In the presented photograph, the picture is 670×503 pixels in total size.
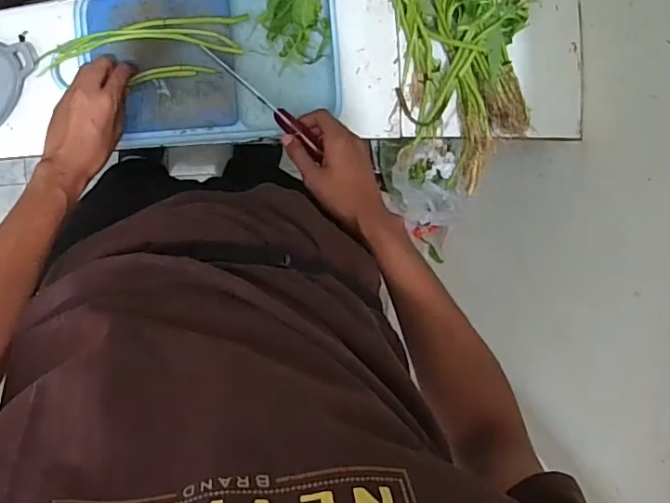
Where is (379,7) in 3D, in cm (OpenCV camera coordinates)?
(7.2, -30.4, 68.3)

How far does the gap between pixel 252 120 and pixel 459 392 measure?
0.40 m

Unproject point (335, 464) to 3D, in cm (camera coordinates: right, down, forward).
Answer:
(0.5, 9.9, 25.7)

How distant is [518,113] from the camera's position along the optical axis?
72.9 cm

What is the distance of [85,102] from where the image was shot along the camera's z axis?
0.51 meters

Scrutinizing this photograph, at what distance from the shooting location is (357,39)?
686mm

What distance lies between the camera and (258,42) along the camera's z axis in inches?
25.66

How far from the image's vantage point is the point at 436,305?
52.7cm

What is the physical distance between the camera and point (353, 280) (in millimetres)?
504

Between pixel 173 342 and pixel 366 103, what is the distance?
46.7cm

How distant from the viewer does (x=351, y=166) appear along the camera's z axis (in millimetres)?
601

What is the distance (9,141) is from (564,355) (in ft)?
3.23

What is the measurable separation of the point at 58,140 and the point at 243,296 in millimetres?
279

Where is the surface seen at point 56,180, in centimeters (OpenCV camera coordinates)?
(-26.0, -6.8, 48.9)

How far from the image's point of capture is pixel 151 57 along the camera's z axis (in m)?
0.60

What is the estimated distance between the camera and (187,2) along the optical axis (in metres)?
0.60

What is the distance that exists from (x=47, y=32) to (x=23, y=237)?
302 millimetres
